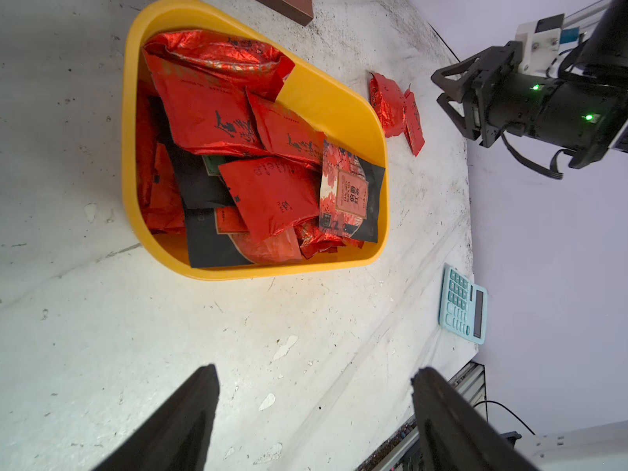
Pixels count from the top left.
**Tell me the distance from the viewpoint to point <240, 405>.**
Around 23.9 centimeters.

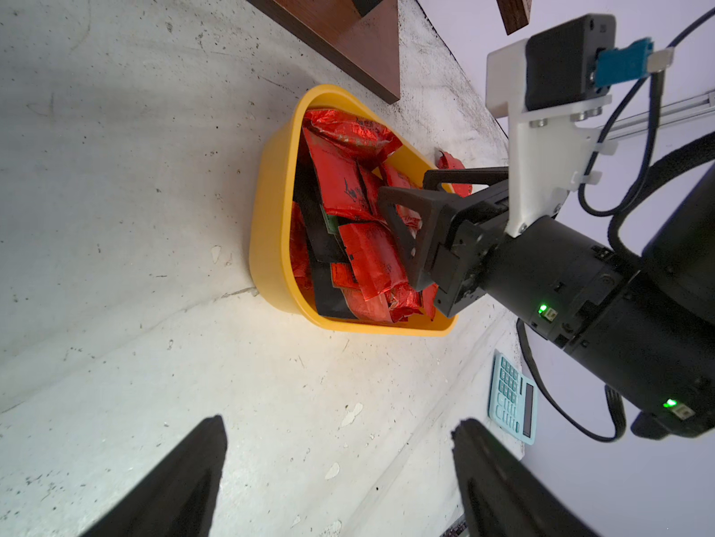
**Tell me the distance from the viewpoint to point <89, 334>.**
Around 15.4 centimeters.

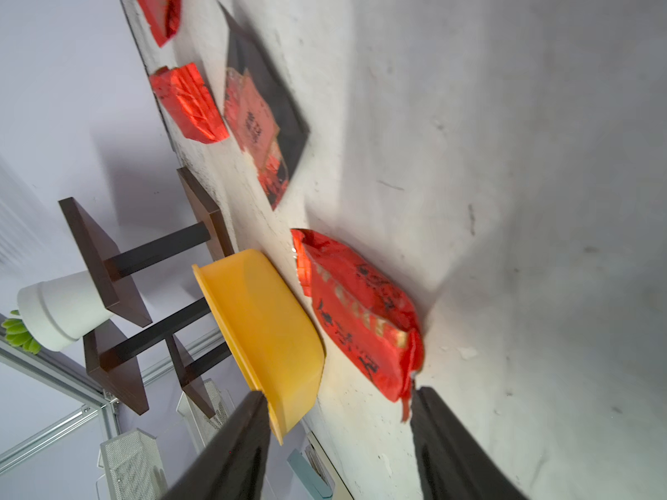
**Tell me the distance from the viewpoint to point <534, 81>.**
Around 6.0 centimeters.

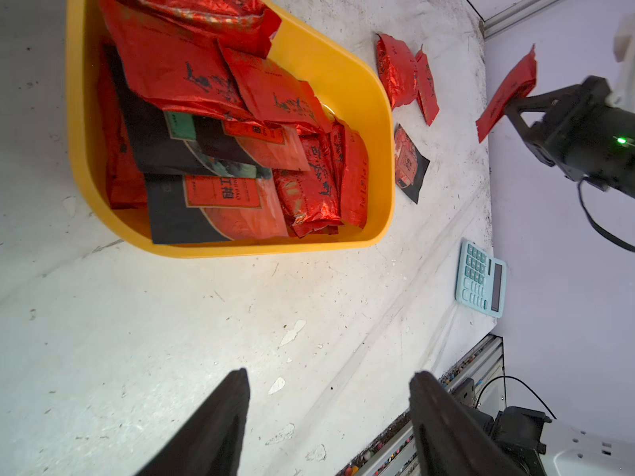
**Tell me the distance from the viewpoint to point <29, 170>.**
Around 16.4 centimeters.

